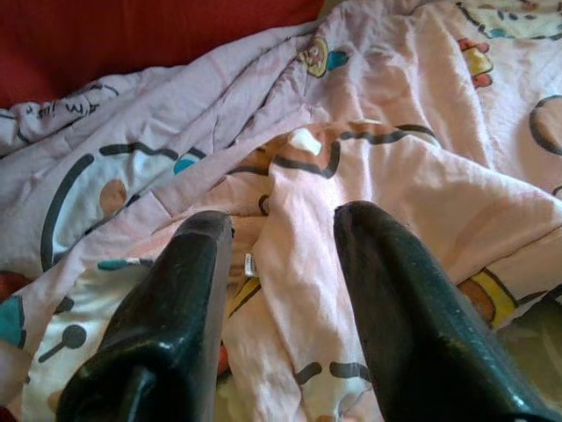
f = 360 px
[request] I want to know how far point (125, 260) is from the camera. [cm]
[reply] Close to 29.4 cm.
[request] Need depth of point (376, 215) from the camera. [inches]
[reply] The camera is 3.4 in from point (376, 215).
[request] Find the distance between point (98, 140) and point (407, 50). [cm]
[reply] The distance is about 48.2 cm.
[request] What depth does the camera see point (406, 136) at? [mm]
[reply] Somewhere near 357 mm.
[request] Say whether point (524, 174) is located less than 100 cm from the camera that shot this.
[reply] Yes.
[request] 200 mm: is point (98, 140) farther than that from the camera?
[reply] Yes.
